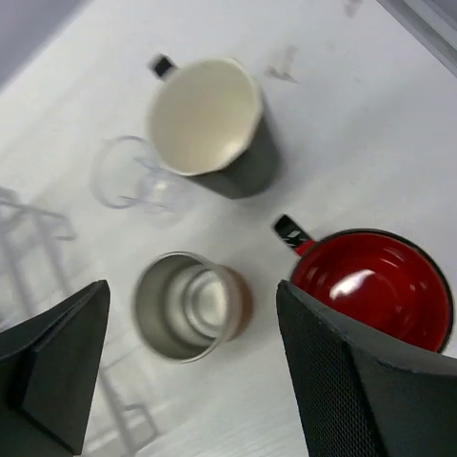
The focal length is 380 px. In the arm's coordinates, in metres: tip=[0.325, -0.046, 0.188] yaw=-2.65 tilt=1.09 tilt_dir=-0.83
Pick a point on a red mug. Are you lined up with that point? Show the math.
Red mug: at (367, 273)
Spot straight below the gripper: (285, 286)
Offset right in the image ≈ 0.064 m
Offset up in the image ≈ 0.008 m
Image right, in the arm's axes = (cos(yaw), sin(yaw)) = (cos(-2.65), sin(-2.65)) = (-0.882, -0.472)
Image up, in the arm's axes = (-sin(yaw), cos(yaw)) = (0.472, -0.882)
Move = offset right * image right + offset up * image up = 0.064 * (-0.882, -0.472) + 0.008 * (0.472, -0.882) = (-0.053, -0.037) m
Target = tip + move = (0.325, -0.046) + (-0.053, -0.037) = (0.272, -0.083) m
Length of the move = sqrt((-0.053)^2 + (-0.037)^2) = 0.065 m
Lined up (within 0.02 m)? 0.065 >= 0.02, so no
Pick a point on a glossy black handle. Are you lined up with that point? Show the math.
Glossy black handle: at (293, 235)
Spot straight below the gripper: (285, 286)
Offset right in the image ≈ 0.009 m
Offset up in the image ≈ 0.042 m
Image right, in the arm's axes = (cos(yaw), sin(yaw)) = (cos(-2.65), sin(-2.65)) = (-0.882, -0.472)
Image up, in the arm's axes = (-sin(yaw), cos(yaw)) = (0.472, -0.882)
Move = offset right * image right + offset up * image up = 0.009 * (-0.882, -0.472) + 0.042 * (0.472, -0.882) = (0.012, -0.041) m
Target = tip + move = (0.325, -0.046) + (0.012, -0.041) = (0.337, -0.087) m
Length of the move = sqrt(0.012^2 + (-0.041)^2) = 0.043 m
Lined up (within 0.02 m)? 0.043 >= 0.02, so no
